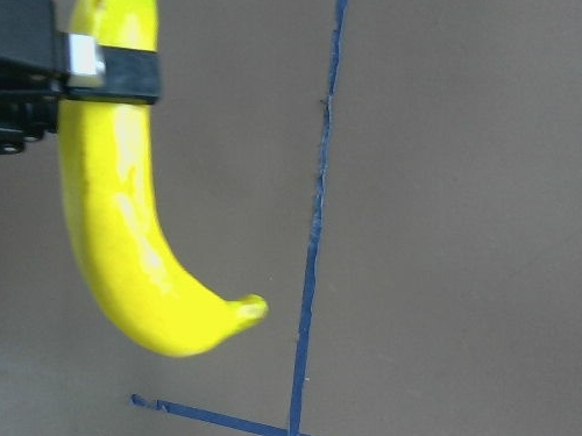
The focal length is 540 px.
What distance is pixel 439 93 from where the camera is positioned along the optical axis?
1.420 ft

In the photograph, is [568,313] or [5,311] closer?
[568,313]

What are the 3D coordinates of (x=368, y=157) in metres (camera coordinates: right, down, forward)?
(0.064, -0.050, 0.448)

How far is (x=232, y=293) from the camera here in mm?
481

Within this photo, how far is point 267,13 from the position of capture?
469mm

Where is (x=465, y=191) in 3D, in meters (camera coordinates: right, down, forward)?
(0.136, -0.021, 0.429)

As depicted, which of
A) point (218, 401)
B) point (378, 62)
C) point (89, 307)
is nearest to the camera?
point (378, 62)

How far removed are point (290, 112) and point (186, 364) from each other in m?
0.247

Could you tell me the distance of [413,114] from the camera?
17.25 inches

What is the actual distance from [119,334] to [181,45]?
27.9cm

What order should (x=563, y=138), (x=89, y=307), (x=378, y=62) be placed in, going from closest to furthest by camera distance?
(x=563, y=138) → (x=378, y=62) → (x=89, y=307)

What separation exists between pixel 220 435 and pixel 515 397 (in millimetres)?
248

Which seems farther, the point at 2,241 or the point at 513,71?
the point at 2,241

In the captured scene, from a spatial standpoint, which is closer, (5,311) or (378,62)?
(378,62)

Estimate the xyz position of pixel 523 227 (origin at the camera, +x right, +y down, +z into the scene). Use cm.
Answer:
(17.6, 0.7, 41.9)

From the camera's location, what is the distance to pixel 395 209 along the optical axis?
443mm

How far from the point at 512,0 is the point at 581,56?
0.218 ft

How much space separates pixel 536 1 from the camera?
0.413 metres

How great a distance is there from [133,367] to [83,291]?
90 mm

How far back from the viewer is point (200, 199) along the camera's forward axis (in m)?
0.488

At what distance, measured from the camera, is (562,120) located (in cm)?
41.0

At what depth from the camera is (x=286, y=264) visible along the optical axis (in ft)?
1.535

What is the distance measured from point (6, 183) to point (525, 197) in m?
0.491
